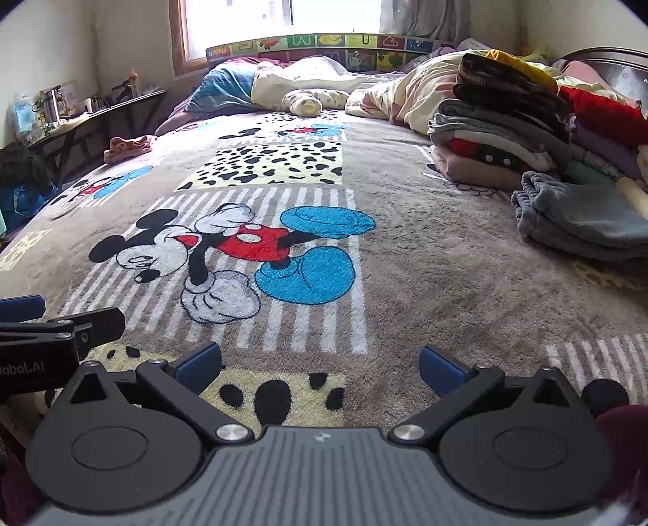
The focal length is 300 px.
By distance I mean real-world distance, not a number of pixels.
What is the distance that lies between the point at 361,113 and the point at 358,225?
0.816 m

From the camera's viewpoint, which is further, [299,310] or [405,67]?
[405,67]

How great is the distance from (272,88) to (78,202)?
3.112ft

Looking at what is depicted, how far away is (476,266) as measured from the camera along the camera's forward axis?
0.284m

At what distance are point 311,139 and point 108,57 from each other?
206.6 centimetres

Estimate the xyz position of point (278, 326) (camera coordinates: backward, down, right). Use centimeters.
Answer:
(-24.1, 4.2, -3.4)

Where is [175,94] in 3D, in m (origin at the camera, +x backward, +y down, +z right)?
(-1.568, -1.196, -0.955)

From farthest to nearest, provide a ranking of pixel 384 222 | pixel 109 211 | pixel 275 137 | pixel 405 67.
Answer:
pixel 405 67 → pixel 275 137 → pixel 109 211 → pixel 384 222

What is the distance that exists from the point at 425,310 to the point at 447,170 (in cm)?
31.7

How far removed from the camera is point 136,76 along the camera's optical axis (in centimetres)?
130.9

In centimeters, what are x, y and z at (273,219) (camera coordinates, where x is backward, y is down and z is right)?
(-37.1, -6.9, -5.9)

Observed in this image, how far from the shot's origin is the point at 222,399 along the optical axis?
191mm

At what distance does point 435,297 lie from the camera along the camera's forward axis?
0.837ft

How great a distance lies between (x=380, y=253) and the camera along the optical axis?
0.310 m

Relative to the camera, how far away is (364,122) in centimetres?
87.9

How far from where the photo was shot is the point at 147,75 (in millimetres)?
1467

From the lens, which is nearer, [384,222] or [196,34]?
[384,222]

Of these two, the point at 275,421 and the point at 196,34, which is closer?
the point at 275,421

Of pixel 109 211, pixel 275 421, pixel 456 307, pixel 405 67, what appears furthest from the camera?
pixel 405 67

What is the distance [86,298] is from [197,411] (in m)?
0.315

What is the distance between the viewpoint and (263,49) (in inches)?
54.43

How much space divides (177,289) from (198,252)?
0.206ft

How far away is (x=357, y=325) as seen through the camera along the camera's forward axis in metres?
0.239
